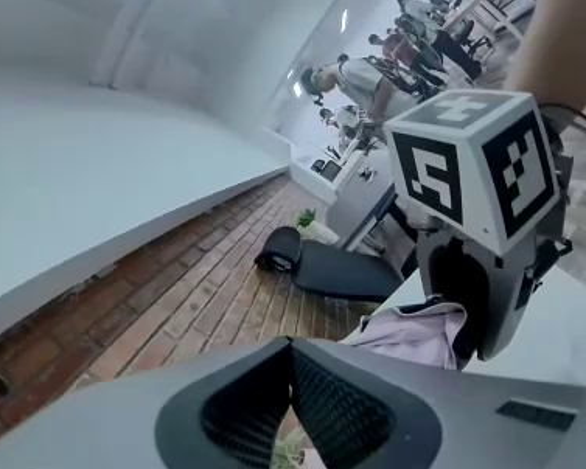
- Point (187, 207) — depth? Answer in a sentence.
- The depth is 77.7 cm.
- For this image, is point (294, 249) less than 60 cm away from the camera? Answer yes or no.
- no
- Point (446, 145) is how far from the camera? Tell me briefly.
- Estimated at 9.7 cm.
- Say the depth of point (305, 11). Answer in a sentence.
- It's roughly 229.3 cm from the lens.
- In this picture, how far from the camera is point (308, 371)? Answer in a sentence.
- It's 9.1 cm away.
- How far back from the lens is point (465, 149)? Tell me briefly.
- Roughly 8.7 cm from the viewpoint.
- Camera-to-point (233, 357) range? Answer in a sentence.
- That's 8.8 cm.
